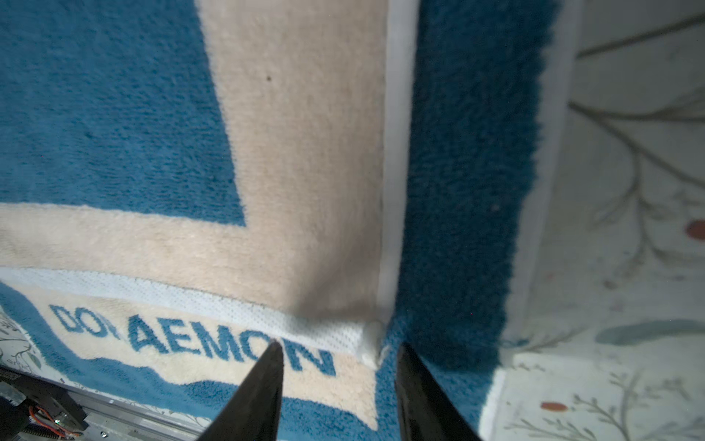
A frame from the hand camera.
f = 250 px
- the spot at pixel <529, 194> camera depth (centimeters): 6.8
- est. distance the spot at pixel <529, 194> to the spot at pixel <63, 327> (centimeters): 28.5
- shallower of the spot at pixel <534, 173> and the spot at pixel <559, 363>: spot at pixel <534, 173>
